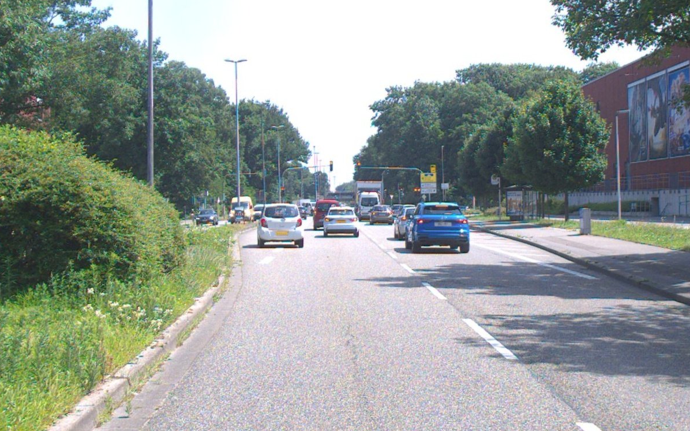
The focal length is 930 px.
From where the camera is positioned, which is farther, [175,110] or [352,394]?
[175,110]

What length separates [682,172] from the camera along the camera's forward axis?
67.1 meters

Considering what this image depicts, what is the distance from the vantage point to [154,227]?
12685mm

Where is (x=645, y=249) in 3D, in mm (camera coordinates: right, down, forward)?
(8816, 950, 27168)

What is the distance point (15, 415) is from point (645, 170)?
74.5m

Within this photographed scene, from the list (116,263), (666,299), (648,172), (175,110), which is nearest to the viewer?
(116,263)

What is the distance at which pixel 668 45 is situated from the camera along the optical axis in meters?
22.4

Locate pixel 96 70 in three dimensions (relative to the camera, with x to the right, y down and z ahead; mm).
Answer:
(-13820, -7679, 52003)

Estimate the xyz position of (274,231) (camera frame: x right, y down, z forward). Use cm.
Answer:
(-247, 53, 3267)

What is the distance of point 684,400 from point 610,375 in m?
1.03

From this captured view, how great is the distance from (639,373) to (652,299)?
7.41 m

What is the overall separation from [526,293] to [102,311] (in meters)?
9.07

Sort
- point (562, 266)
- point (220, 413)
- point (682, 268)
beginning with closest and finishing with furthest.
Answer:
point (220, 413) < point (682, 268) < point (562, 266)

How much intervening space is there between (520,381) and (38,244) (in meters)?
5.77

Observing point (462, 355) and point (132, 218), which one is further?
point (132, 218)

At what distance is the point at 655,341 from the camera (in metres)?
10.5

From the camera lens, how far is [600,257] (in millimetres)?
24694

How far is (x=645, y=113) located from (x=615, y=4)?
55.2 metres

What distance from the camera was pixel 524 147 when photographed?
54741mm

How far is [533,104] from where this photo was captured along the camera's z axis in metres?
62.0

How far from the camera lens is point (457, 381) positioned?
7986mm

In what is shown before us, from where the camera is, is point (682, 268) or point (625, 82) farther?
point (625, 82)

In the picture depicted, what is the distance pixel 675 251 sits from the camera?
24.9 metres
